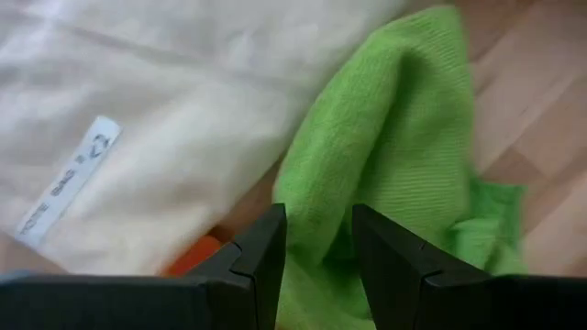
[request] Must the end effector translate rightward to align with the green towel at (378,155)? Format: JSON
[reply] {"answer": true}
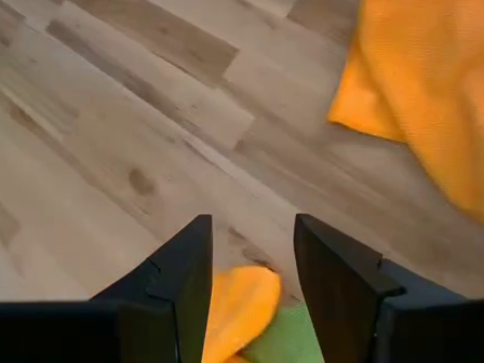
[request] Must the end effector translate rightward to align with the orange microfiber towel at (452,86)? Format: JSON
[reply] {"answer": true}
